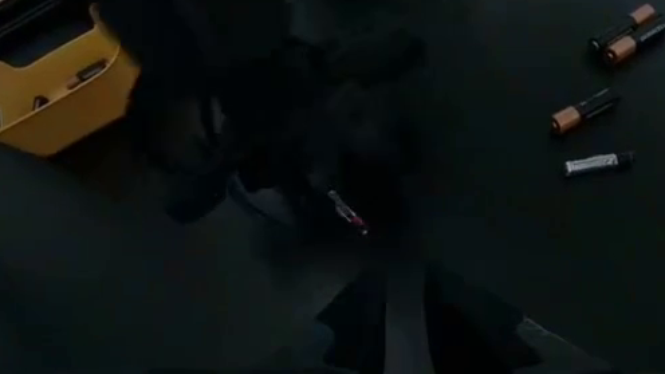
What's the camera's distance to the spot at (x=591, y=62)?

About 31.8 cm from the camera.

What is the depth value of the spot at (x=506, y=258)?

Somewhere near 27.6 cm.

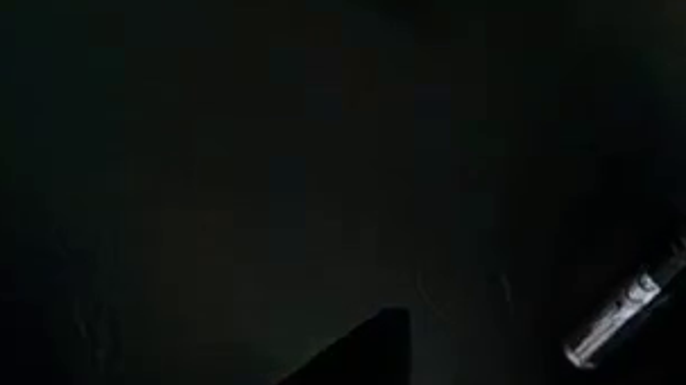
What's the camera's distance to the spot at (x=553, y=64)?

About 12.9 cm from the camera.

What is the depth value of the spot at (x=118, y=354)?

Somewhere near 19.5 cm.

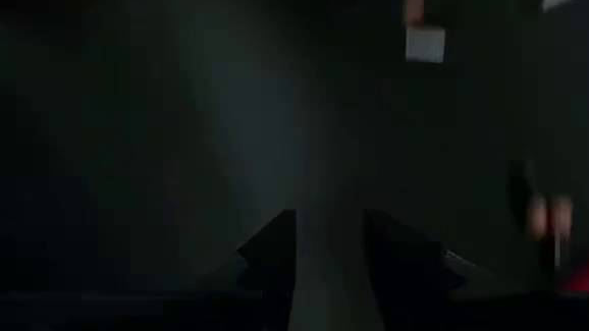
What's the camera's distance to the spot at (x=85, y=234)?

About 31.6 cm from the camera.

What is the depth value of the spot at (x=336, y=9)?

Somewhere near 30.5 cm.

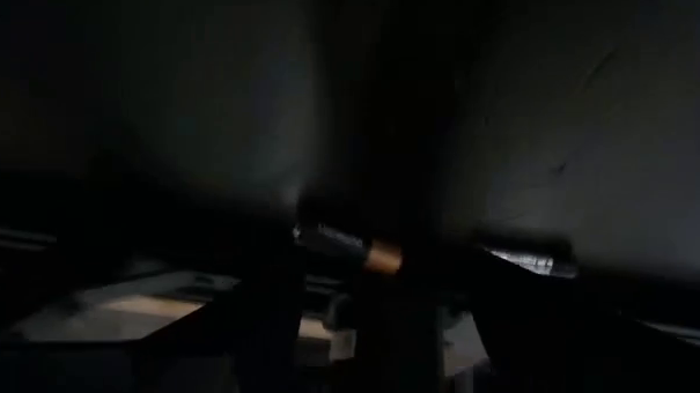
What's the camera's distance to the spot at (x=687, y=38)?

About 8.2 cm from the camera.

What is the depth value of the spot at (x=558, y=142)?

Somewhere near 11.0 cm.

